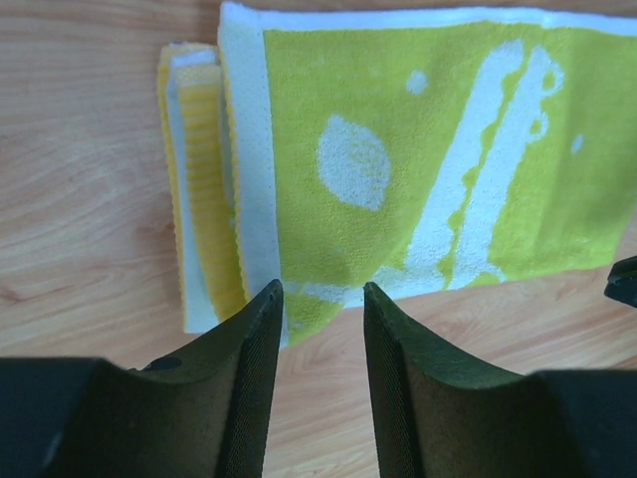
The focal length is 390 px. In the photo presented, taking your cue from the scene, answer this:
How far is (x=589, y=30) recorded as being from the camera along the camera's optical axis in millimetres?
173

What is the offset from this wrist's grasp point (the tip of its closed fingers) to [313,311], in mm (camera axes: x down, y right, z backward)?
(9, -4, -17)

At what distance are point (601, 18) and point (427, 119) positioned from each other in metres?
0.097

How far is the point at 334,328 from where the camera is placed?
0.212 meters

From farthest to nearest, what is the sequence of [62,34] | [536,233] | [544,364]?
[544,364]
[536,233]
[62,34]

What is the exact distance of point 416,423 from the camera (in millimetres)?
65

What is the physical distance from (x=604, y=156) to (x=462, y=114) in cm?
9.4

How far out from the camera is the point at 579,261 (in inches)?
8.96

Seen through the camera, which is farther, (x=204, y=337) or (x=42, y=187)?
(x=42, y=187)

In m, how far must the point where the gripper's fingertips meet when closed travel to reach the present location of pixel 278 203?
0.040

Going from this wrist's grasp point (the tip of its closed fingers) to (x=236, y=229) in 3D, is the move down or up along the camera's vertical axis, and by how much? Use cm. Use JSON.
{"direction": "up", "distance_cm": 2.5}

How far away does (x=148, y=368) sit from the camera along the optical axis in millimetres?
73

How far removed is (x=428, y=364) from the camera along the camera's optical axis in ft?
0.247

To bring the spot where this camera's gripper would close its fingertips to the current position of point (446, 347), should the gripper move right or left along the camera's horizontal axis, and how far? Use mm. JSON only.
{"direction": "right", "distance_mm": 29}

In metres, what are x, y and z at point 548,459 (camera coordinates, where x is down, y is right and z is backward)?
(0.019, 0.020, -0.034)

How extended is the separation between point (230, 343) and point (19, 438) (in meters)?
0.059

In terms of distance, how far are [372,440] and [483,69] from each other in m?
0.230

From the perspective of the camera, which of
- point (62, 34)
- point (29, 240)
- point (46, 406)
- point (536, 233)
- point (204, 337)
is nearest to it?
point (46, 406)

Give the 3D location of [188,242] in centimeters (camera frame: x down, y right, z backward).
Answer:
(0.0, -5.5, -15.5)

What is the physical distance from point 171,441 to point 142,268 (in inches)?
5.22

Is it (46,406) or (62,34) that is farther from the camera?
(62,34)

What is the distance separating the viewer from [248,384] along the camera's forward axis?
0.279 feet

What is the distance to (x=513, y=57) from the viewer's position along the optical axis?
0.165 metres

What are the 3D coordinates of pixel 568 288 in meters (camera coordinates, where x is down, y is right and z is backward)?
(0.031, 0.162, -0.255)

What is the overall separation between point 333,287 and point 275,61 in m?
0.092

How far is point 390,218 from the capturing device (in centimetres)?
17.0

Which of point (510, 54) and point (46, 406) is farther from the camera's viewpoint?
point (510, 54)
